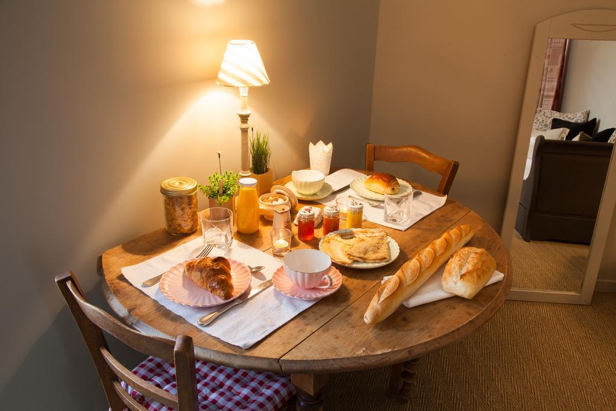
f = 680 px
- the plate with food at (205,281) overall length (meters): 0.21
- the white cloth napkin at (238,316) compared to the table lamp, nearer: white cloth napkin
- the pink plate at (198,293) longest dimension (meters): 0.20
